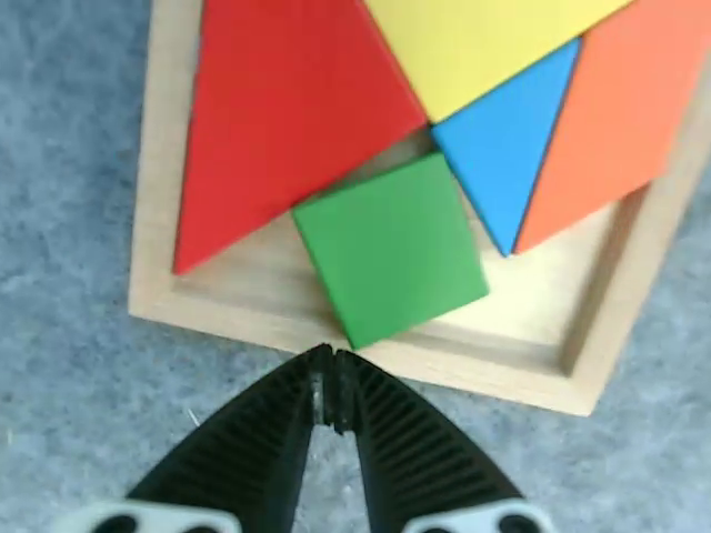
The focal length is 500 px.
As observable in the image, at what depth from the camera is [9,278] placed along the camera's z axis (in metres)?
0.129

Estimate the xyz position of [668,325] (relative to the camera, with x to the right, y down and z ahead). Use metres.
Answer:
(0.077, 0.015, 0.129)

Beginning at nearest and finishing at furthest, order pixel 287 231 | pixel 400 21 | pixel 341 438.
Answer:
pixel 400 21 < pixel 287 231 < pixel 341 438

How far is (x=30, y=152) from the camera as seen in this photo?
11.9 centimetres

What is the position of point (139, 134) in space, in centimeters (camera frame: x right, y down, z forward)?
(-5.4, -3.1, 11.8)

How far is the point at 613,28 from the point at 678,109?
0.073 feet

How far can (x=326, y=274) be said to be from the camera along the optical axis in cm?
11.4

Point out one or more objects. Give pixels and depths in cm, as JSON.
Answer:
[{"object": "big yellow triangle", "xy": [478, 38], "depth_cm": 10.0}, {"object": "big red triangle", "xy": [279, 123], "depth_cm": 10.6}, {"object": "green square", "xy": [389, 250], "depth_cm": 11.3}, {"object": "small blue triangle", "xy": [506, 138], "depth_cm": 10.6}, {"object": "square wooden tray", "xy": [153, 238], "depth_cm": 11.7}]

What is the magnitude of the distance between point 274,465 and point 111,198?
0.255 feet

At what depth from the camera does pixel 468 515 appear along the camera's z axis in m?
0.077

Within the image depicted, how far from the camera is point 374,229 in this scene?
11.1 centimetres

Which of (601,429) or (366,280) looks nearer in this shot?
(366,280)

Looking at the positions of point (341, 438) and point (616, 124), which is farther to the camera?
point (341, 438)

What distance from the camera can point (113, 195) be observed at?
122 mm

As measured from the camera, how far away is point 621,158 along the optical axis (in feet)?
0.353

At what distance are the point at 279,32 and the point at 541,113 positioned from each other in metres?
0.056

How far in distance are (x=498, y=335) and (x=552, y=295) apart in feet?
0.055

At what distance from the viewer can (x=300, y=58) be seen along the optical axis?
10.2 centimetres
